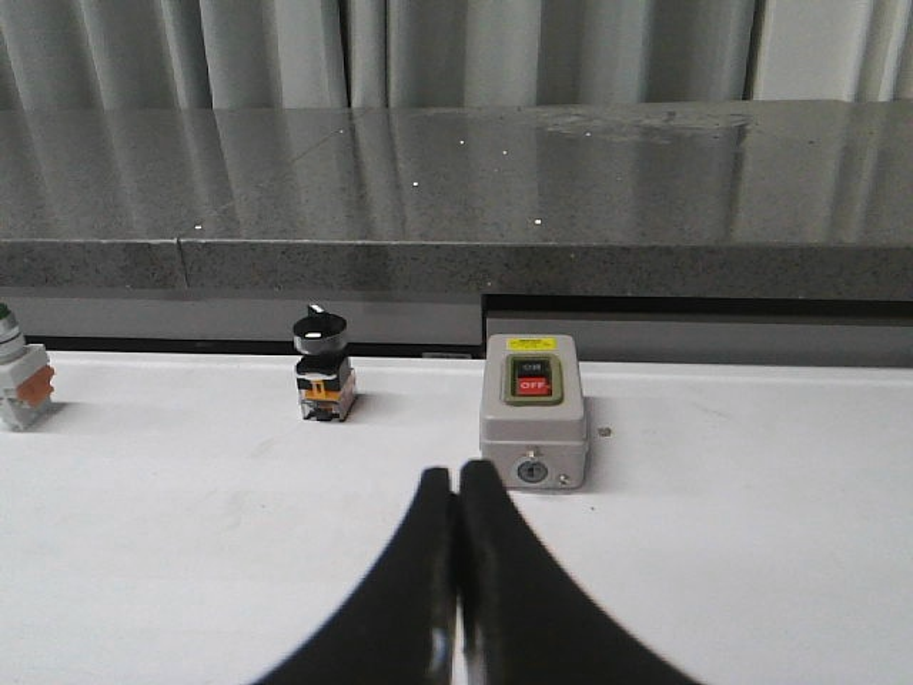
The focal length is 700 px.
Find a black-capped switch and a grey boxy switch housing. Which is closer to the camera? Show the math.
Black-capped switch: pixel (324, 363), depth: about 44.7 cm
Grey boxy switch housing: pixel (535, 410), depth: about 38.0 cm
Comparison: 38.0 < 44.7
Closer: grey boxy switch housing
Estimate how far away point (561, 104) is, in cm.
108.8
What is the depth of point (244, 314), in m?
0.548
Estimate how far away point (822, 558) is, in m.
0.344
